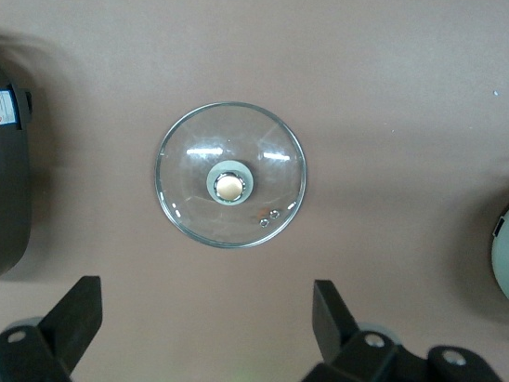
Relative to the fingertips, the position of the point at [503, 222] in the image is higher.
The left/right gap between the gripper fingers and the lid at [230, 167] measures 1.0 cm to the right.
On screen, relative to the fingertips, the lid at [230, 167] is higher.
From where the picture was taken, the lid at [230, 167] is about 53.4 cm away.
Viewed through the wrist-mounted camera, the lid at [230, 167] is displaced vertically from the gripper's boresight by 2.3 cm up.
